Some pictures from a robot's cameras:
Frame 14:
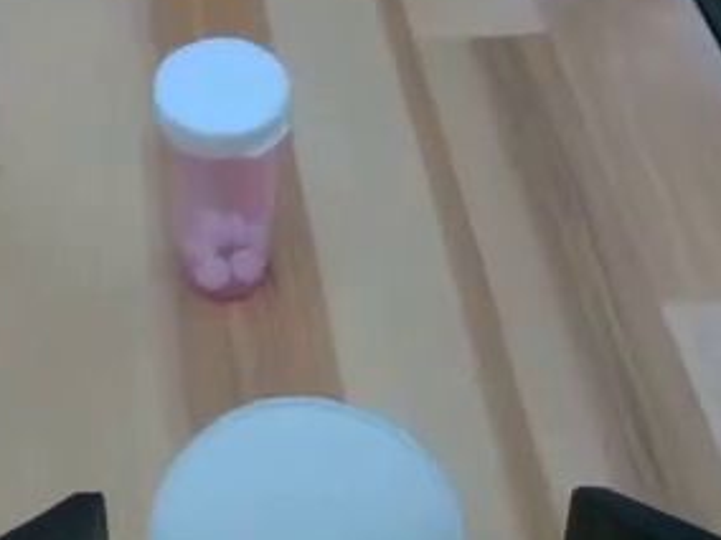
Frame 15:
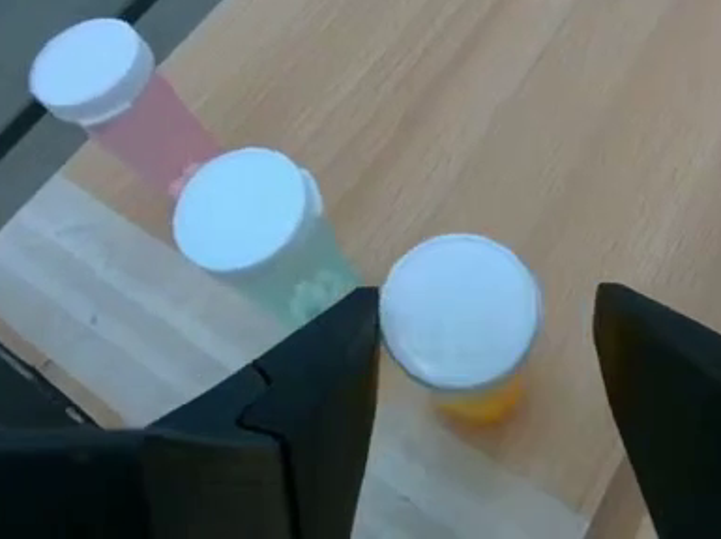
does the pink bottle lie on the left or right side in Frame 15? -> left
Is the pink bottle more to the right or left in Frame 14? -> left
